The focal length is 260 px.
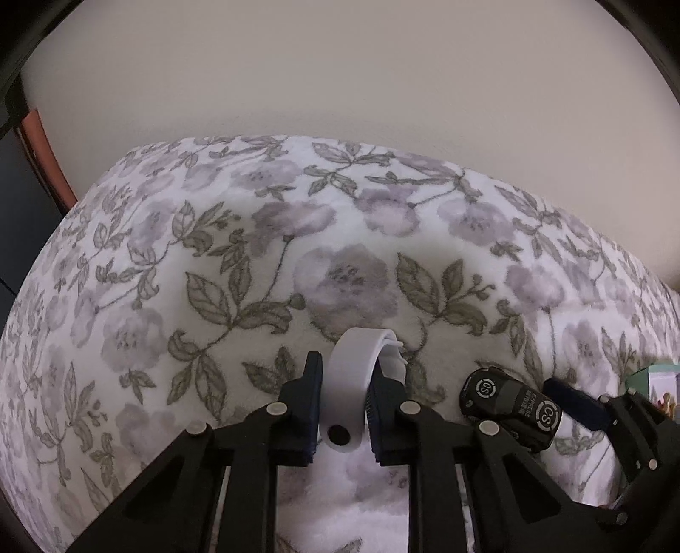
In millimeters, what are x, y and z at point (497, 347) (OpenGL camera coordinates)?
(103, -36, -145)

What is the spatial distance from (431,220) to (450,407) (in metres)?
0.145

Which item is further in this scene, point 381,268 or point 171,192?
point 171,192

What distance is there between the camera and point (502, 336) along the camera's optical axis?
0.487ft

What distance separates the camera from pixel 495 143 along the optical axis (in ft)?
0.739

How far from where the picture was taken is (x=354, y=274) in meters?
0.175

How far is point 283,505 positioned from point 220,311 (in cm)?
12.6

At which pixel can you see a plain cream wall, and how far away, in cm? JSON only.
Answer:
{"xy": [340, 85], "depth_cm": 23.5}

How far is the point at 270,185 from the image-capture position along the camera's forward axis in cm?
22.8

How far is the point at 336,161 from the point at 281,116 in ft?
0.434

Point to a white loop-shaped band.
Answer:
(355, 382)

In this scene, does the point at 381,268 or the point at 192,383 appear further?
the point at 381,268

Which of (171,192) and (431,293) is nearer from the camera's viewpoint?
(431,293)

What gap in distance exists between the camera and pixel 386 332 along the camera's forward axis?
0.381ft

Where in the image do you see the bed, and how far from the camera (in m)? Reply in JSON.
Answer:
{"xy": [212, 255], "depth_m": 0.185}

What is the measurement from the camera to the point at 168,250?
190mm

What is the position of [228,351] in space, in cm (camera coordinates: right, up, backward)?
(-6.8, -3.6, -14.7)

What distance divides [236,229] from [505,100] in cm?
30.6

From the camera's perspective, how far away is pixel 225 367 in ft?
0.463

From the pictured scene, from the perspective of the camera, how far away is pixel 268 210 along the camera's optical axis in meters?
0.209
